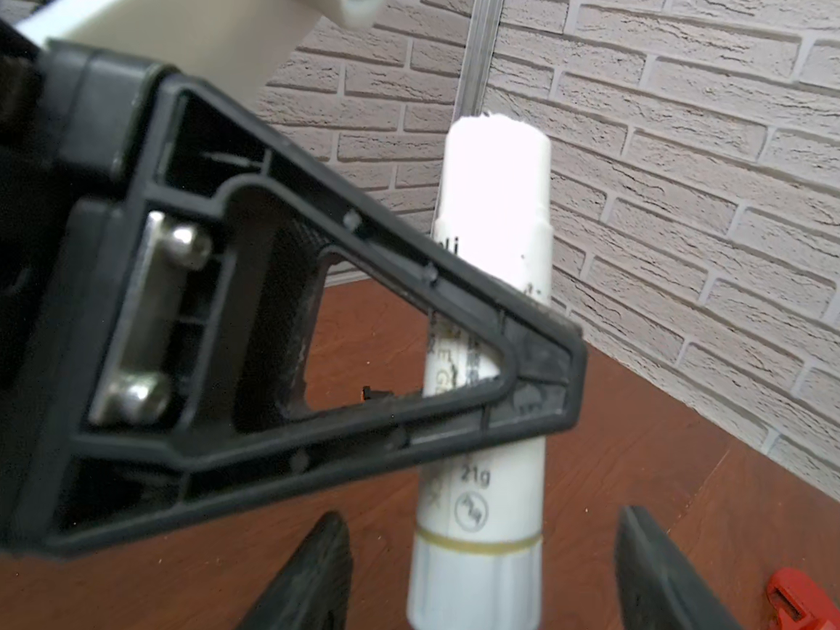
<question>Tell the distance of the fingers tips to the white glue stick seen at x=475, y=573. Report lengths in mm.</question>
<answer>10</answer>
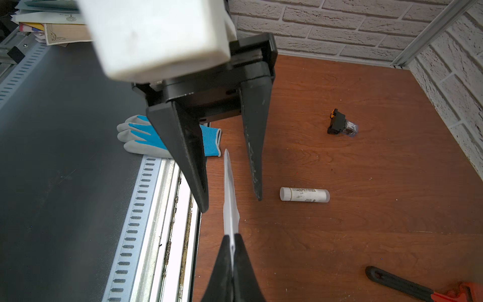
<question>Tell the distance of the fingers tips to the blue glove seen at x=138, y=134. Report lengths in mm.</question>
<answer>339</answer>
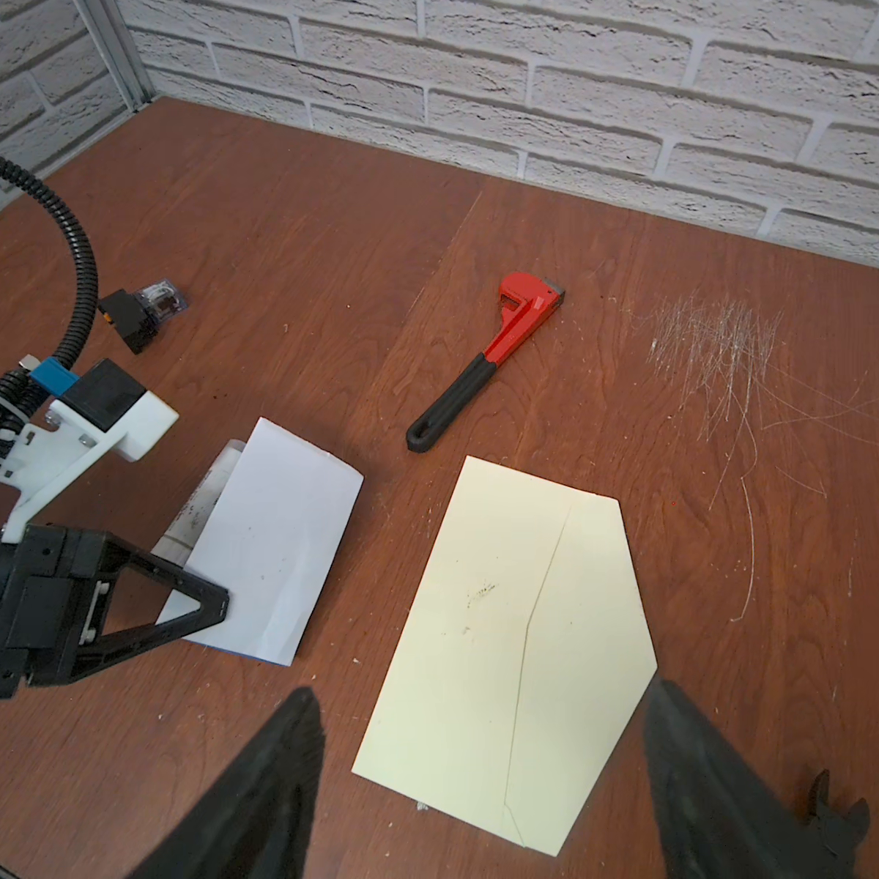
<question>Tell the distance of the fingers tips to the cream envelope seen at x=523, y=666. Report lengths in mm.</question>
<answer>258</answer>
